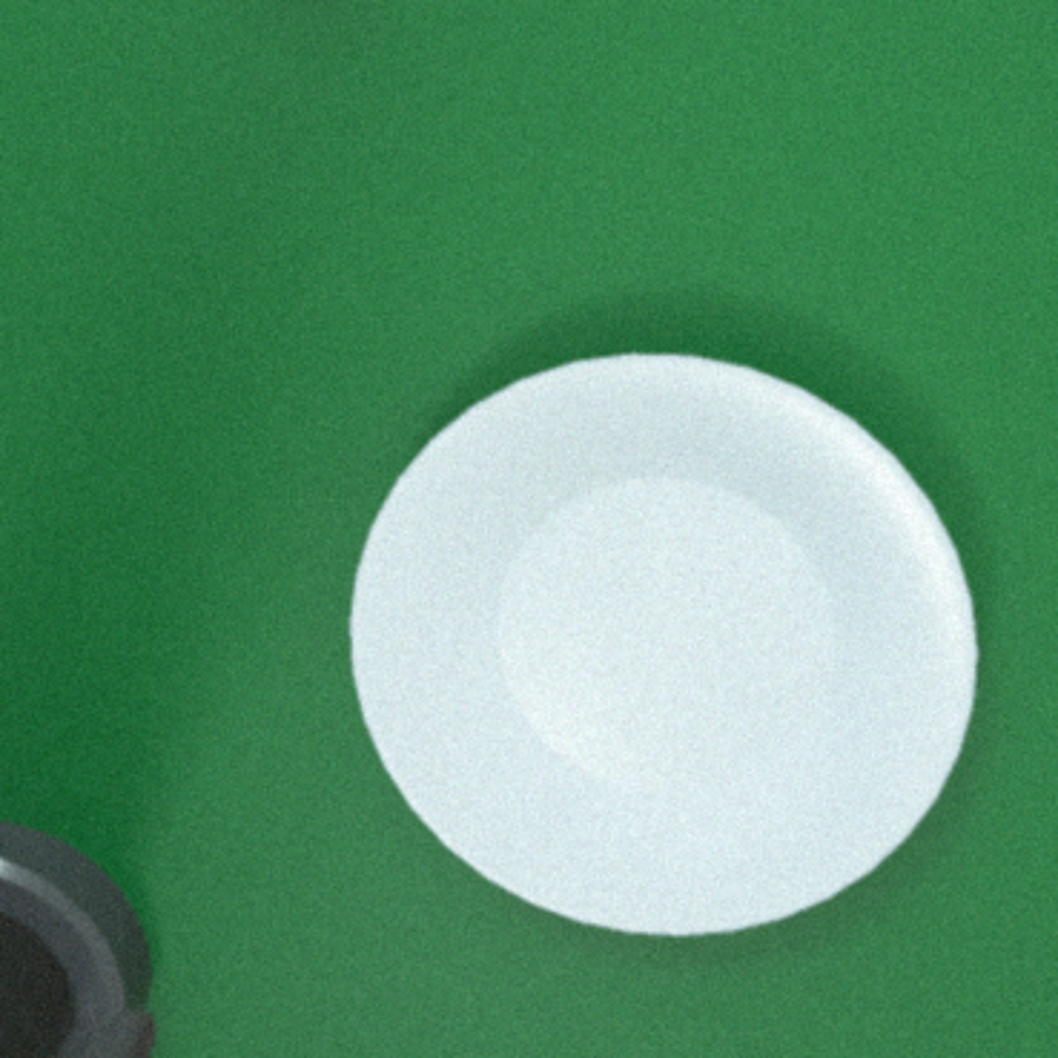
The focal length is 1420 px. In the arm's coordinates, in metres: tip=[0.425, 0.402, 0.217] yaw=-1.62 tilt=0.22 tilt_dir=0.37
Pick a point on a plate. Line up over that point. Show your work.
Plate: pixel (663, 643)
Going straight down, the gripper lands at: (764, 403)
Error right in the picture ~ -0.025 m
Error up in the picture ~ -0.070 m
Picture right, in the arm's axes = (cos(yaw), sin(yaw)) = (cos(-1.62), sin(-1.62)) = (-0.049, -0.999)
Picture up, in the arm's axes = (-sin(yaw), cos(yaw)) = (0.999, -0.049)
Move = error right * picture right + error up * picture up = -0.025 * (-0.049, -0.999) + (-0.070) * (0.999, -0.049) = (-0.069, 0.028) m
Target = tip + move = (0.425, 0.402) + (-0.069, 0.028) = (0.356, 0.430) m
Distance to move = sqrt((-0.069)**2 + 0.028**2) = 0.074 m
Lined up before moving (within 0.02 m)? 0.074 >= 0.02, so no
